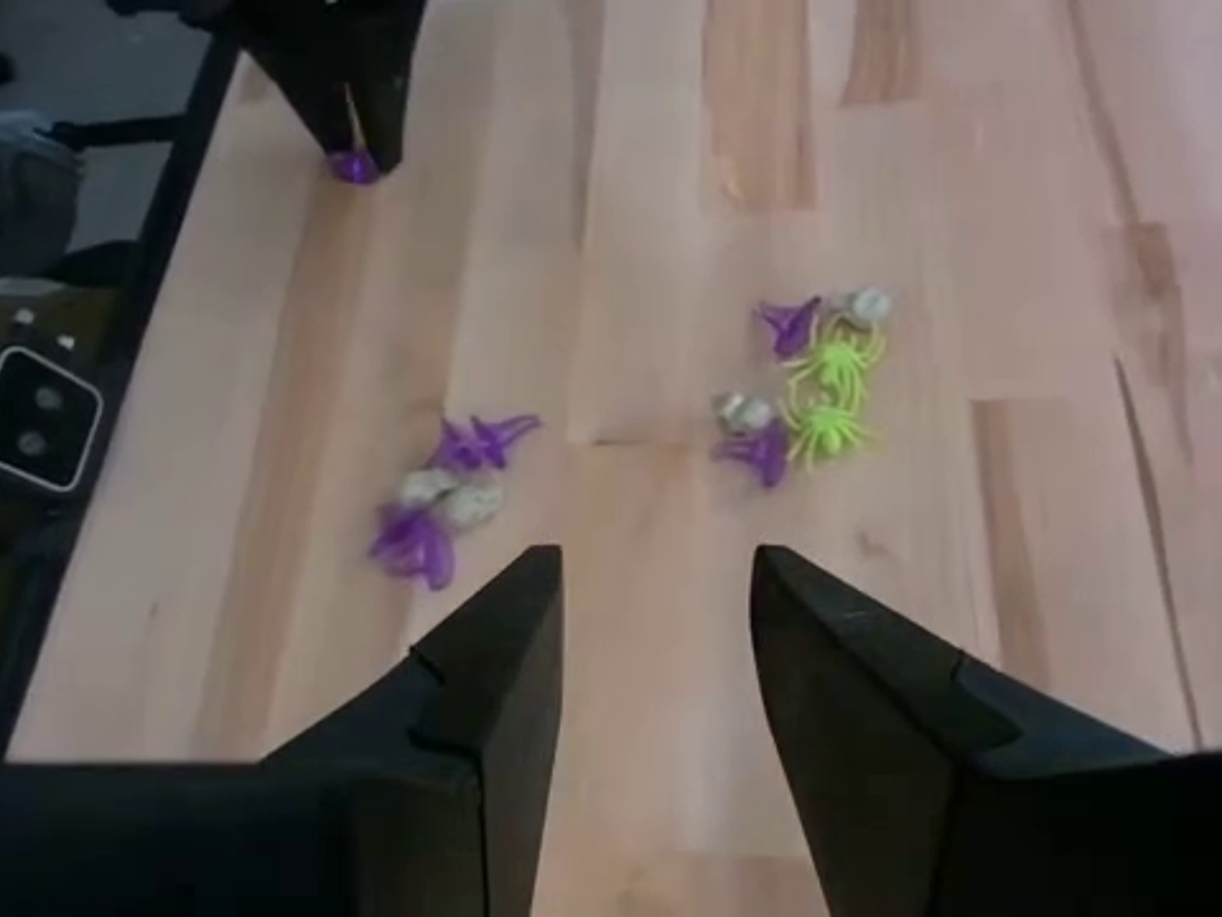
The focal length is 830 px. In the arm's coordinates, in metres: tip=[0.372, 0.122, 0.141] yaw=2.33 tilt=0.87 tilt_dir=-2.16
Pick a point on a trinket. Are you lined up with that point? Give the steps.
Trinket: at (352, 166)
Where the gripper would land if lowered straight down: (763, 746)
Error right in the image ≈ -0.150 m
Error up in the image ≈ 0.239 m
Image right, in the arm's axes = (cos(yaw), sin(yaw)) = (cos(2.33), sin(2.33)) = (-0.688, 0.725)
Image up, in the arm's axes = (-sin(yaw), cos(yaw)) = (-0.725, -0.688)
Move = error right · image right + error up · image up = -0.150 · (-0.688, 0.725) + 0.239 · (-0.725, -0.688) = (-0.070, -0.273) m
Goal = tip + move = (0.372, 0.122) + (-0.070, -0.273) = (0.302, -0.151) m
Distance to move = √((-0.070)² + (-0.273)²) = 0.282 m
Lined up (within 0.02 m)? 0.282 ≥ 0.02, so no
